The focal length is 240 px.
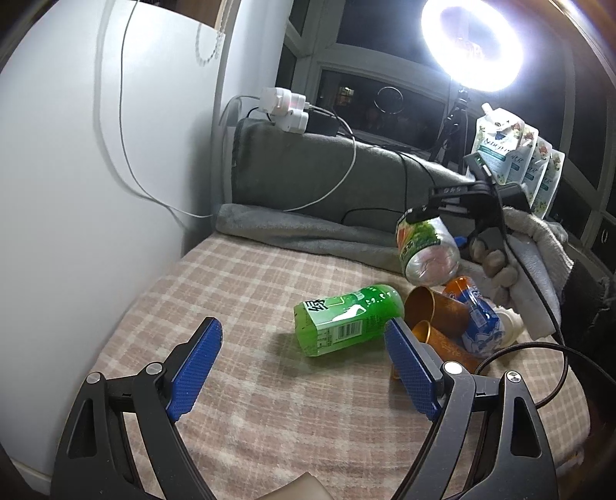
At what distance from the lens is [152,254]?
0.33 m

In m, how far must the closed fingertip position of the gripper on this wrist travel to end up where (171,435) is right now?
0.10

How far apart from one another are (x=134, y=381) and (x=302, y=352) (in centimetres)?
19.8

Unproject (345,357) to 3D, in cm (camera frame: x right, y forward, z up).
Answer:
(4.7, 24.3, -11.3)

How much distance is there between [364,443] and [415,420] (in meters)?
0.06

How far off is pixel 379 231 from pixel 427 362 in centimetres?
36.3

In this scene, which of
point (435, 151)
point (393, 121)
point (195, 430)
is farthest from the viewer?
point (393, 121)

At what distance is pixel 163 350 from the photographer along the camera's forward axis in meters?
0.20

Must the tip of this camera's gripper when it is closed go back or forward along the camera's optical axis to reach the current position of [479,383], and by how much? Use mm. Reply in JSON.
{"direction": "back", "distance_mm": 71}

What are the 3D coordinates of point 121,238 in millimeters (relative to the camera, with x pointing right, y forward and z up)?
(-242, 248, 24)

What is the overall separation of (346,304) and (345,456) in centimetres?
15.2

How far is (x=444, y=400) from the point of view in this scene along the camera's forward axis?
0.190 feet

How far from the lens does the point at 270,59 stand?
468 millimetres

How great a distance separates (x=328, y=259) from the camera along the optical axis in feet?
1.31

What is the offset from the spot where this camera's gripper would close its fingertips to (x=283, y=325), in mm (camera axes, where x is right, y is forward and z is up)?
(-23, 138, -46)

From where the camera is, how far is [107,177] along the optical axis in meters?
0.20

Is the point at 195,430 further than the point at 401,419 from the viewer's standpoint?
No

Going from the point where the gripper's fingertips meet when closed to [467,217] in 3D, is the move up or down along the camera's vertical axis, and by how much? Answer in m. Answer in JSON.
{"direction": "up", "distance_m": 0.082}

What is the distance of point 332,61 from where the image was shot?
2.652 ft

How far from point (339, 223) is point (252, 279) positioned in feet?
0.65

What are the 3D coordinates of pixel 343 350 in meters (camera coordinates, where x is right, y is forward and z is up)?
(0.045, 0.251, -0.107)

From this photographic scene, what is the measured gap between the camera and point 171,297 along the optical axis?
269 mm

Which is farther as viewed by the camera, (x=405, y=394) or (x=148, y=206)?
(x=148, y=206)

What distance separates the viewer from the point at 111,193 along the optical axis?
0.21m

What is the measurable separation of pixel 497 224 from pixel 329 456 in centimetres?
28.8

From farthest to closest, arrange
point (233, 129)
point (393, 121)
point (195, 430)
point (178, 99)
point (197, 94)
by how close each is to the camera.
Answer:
point (393, 121) > point (233, 129) > point (197, 94) > point (178, 99) > point (195, 430)

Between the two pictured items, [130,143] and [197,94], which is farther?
[197,94]
